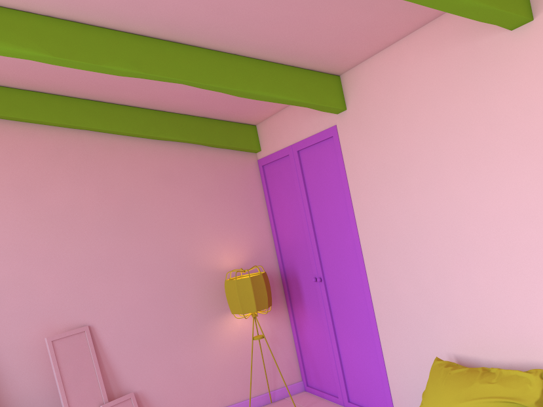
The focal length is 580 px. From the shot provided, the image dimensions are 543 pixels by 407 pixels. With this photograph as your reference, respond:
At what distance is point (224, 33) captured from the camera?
3960mm

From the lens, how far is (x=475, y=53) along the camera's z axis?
340 cm

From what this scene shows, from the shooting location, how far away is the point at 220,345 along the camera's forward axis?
19.6 ft

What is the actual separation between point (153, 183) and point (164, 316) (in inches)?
52.6

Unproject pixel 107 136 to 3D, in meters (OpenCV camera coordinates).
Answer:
(-1.61, -0.66, 5.72)

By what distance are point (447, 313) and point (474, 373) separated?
23.5 inches

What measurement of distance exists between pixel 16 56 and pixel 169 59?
1.00 m

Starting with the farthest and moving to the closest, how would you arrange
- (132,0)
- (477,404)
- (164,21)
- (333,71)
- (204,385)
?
(204,385), (333,71), (164,21), (132,0), (477,404)

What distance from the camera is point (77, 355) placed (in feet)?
17.3

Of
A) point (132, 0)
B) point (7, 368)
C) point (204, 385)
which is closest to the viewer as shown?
point (132, 0)

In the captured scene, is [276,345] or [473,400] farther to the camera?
[276,345]

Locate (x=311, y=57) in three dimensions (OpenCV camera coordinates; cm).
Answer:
(30, -108, 433)

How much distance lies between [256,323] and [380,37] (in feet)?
10.3

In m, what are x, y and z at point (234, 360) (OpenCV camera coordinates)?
(-0.38, 1.63, 6.01)

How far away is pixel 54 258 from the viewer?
5399 mm

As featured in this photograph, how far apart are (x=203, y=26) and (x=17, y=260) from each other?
287cm

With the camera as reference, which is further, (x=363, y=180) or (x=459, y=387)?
(x=363, y=180)

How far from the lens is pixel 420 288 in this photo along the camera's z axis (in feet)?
13.8

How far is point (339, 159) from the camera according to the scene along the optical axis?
16.0 ft

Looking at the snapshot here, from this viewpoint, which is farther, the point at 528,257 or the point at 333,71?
the point at 333,71

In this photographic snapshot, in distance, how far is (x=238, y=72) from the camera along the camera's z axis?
14.2 ft

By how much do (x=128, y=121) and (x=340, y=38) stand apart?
2548mm

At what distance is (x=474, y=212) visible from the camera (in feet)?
11.8
